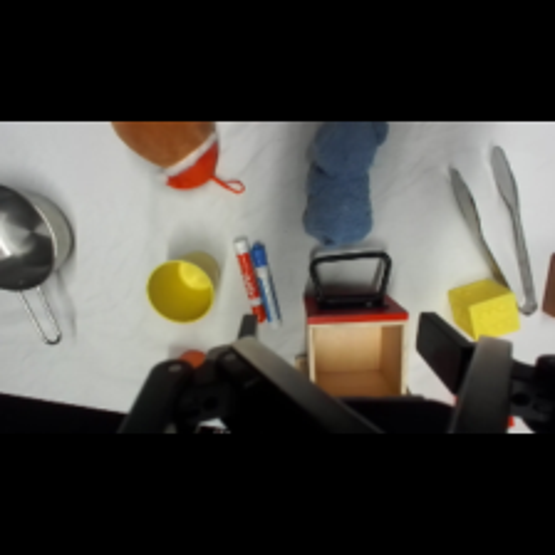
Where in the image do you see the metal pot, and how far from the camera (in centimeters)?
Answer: (26,241), 42.0 cm
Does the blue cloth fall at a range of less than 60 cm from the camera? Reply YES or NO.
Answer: YES.
